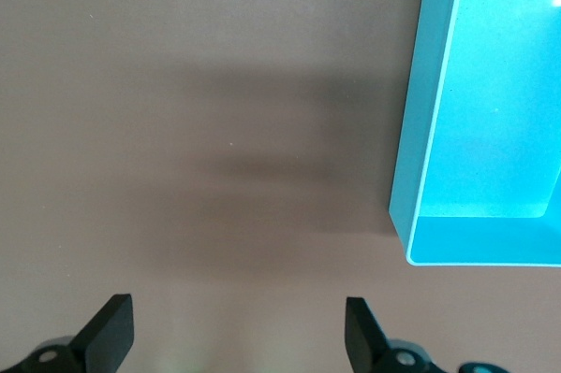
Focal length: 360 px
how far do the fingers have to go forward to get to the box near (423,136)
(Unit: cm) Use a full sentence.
The remaining forward travel before the fingers are even with the box near (423,136) is 22.1 cm.
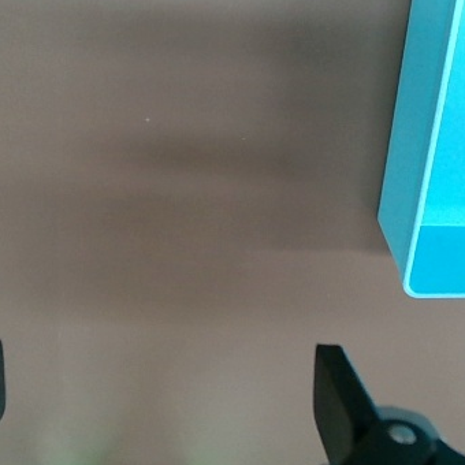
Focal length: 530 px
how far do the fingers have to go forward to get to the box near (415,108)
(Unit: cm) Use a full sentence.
The remaining forward travel before the fingers are even with the box near (415,108) is 25.1 cm.
